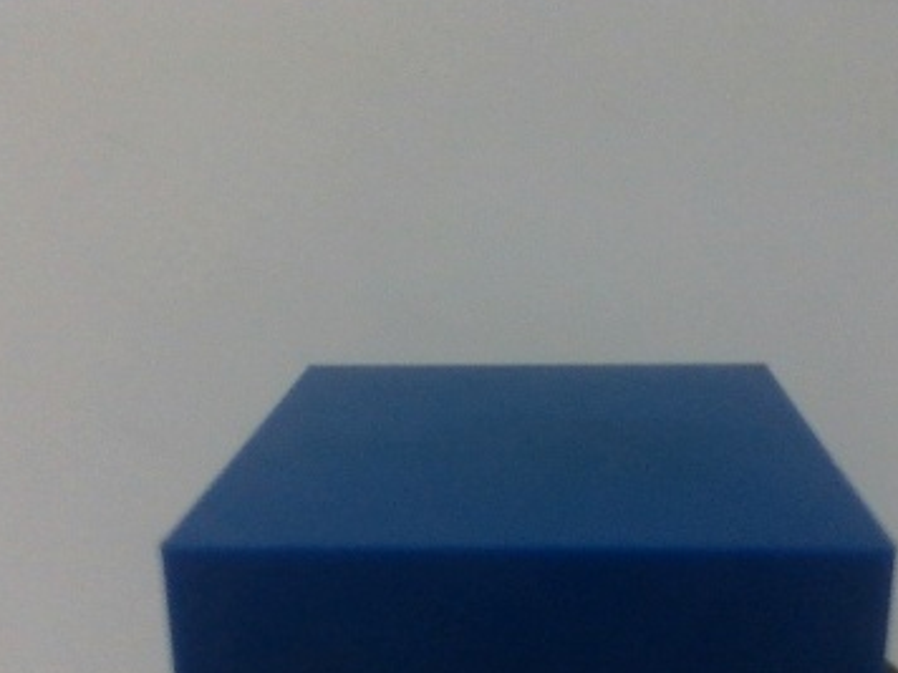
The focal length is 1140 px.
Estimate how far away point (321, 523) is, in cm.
9.7
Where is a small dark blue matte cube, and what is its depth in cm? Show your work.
Position in the image: (530, 570)
Opposite edges: (172, 625), (886, 625)
Size in pixels = 886 - 172 = 714 px
Real size ~ 5.9 cm
Distance = focal length * real size / size in pixels = 1140 * 5.9 / 714 = 9.4 cm
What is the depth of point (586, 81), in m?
0.260
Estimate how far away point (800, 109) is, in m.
0.257
